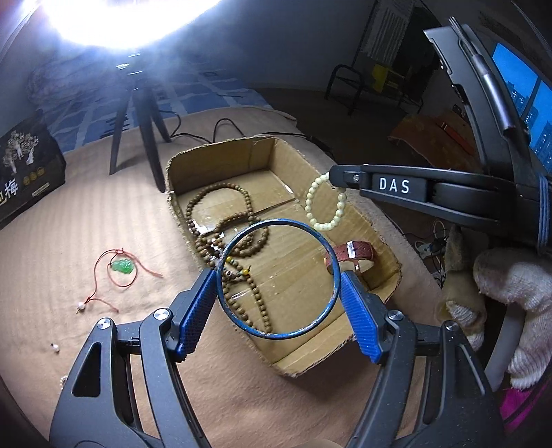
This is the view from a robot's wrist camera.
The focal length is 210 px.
Input: How far is point (423, 329) to point (311, 309)?
A: 9.5 centimetres
B: 15.7 centimetres
Output: B
Input: Tell me the distance between point (217, 83) and point (263, 111).
A: 4.0 centimetres
B: 8.0 centimetres
C: 15.9 centimetres
D: 31.6 centimetres
Output: D
Input: Camera distance of point (423, 329)?
A: 6.4 centimetres
B: 20.6 centimetres
C: 3.5 centimetres
D: 11.4 centimetres
Output: A
Input: Estimate how far from the lens point (299, 266) is.
A: 13.5 centimetres
B: 24.0 centimetres
Output: B
Input: depth check: point (263, 111) vs point (217, 83), which is farther
A: point (263, 111)
B: point (217, 83)
Output: B
Input: Which one is closer up, point (405, 103) or point (273, 131)?
A: point (273, 131)
B: point (405, 103)
Output: A
Input: Depth of point (311, 309) from the viewer?
A: 10.5 centimetres
B: 21.0 centimetres
C: 41.8 centimetres
D: 83.2 centimetres
Output: B
